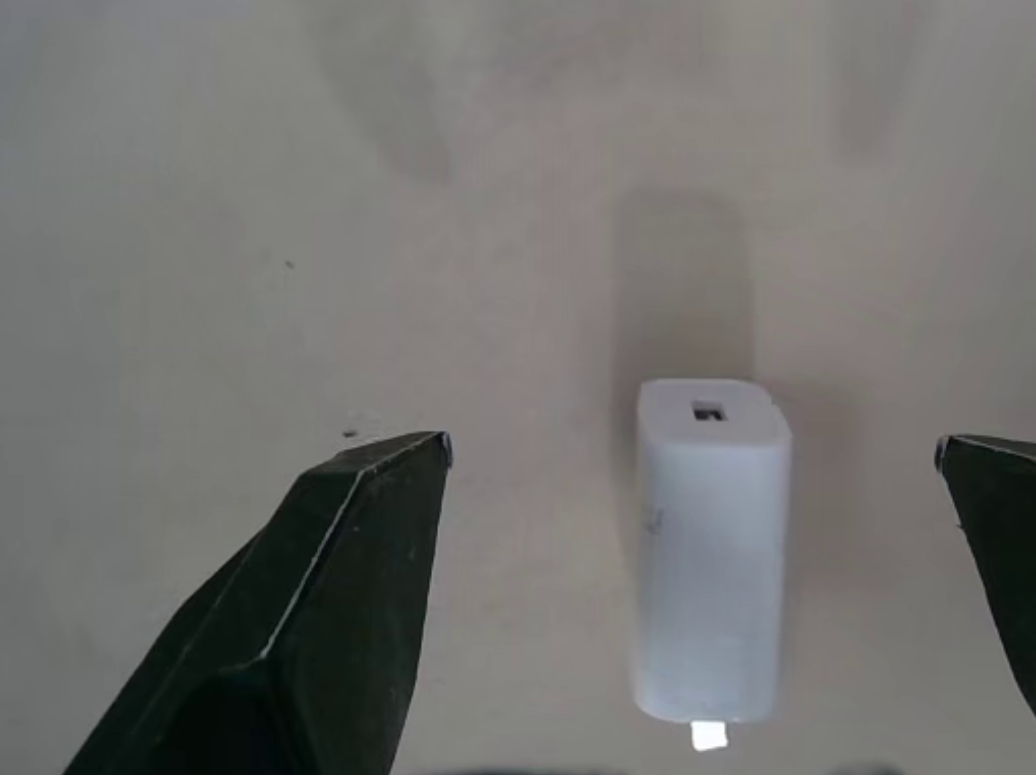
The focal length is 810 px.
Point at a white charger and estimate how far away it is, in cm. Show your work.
Location: (711, 436)
Edges: (637, 563), (784, 565)
Apparent span = sqrt((784 - 637)^2 + (565 - 563)^2) = 147 px
True span: about 2.4 cm
Distance = focal length * true span / apparent span = 810 * 2.4 / 147 = 13.2 cm
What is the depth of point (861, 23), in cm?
14.6
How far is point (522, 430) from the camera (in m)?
0.16
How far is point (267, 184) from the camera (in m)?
0.15
